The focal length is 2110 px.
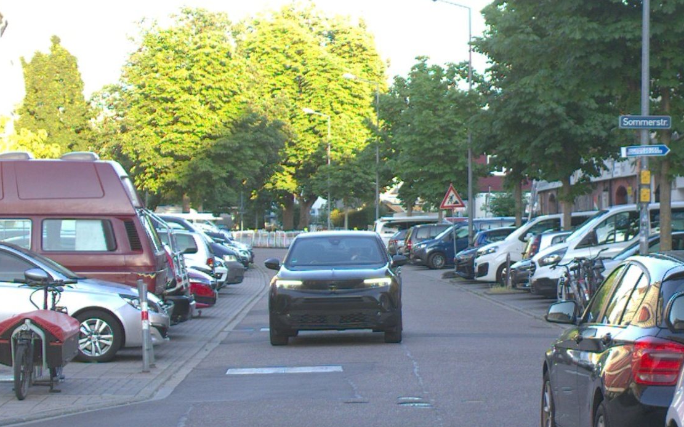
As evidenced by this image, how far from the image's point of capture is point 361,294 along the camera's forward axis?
1094 inches

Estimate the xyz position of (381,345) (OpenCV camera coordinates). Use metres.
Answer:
(0.53, 1.76, 28.38)

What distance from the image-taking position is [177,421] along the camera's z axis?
17542 mm

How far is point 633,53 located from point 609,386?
2517cm

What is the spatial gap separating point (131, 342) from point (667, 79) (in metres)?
11.6

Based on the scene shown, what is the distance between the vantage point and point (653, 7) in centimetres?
3573

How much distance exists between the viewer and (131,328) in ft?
82.2

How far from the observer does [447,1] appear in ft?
211

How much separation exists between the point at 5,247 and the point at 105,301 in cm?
136

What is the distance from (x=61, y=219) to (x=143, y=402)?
332 inches

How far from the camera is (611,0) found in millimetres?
36729

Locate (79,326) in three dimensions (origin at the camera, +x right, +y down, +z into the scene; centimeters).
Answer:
(-253, 108, 2030)

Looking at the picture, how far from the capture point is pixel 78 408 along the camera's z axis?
18.8m

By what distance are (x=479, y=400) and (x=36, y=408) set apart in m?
3.99

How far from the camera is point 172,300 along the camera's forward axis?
25.5 m

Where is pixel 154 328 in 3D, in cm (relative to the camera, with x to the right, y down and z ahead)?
(-201, 122, 2268)

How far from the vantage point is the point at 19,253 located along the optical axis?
25183 mm
